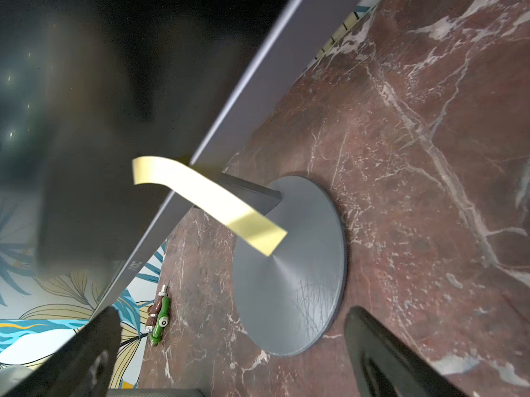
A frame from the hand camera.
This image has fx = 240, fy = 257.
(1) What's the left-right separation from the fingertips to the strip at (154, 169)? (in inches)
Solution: 1.5 inches left
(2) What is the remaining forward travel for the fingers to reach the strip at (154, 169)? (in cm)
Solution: 4.0 centimeters
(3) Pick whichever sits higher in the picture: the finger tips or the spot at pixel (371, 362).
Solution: the finger tips
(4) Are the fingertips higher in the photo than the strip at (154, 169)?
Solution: no
